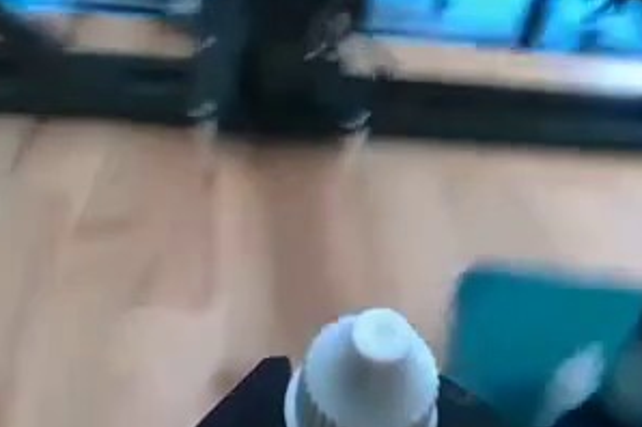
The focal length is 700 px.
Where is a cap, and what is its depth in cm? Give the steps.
Location: (363, 389)
Opposite edges: (285, 406), (434, 406)
Apparent size = 434 − 285 = 149 px
Actual size ≈ 1.7 cm
Distance = focal length × actual size ÷ apparent size = 700 × 1.7 ÷ 149 = 8.0 cm
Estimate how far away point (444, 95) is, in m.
0.543
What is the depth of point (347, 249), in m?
0.413
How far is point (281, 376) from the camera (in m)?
0.097
